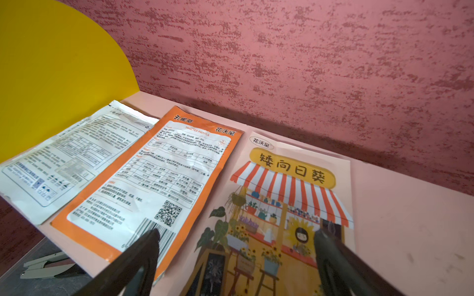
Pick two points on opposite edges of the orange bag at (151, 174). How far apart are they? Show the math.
Actual size ≈ 16.9 cm
Edge pixels: (102, 257), (188, 113)
Size in the image = sqrt((188 - 102)^2 + (257 - 113)^2) = 168 px
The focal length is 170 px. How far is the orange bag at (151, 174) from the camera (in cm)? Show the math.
Depth = focal length * actual size / size in the image = 170 * 16.9 / 168 = 17.1 cm
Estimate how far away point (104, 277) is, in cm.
6.2
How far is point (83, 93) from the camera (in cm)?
22.2
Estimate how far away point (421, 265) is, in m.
0.121
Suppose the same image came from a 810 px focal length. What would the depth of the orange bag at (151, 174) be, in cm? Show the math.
Depth = focal length * actual size / size in the image = 810 * 16.9 / 168 = 81.5 cm
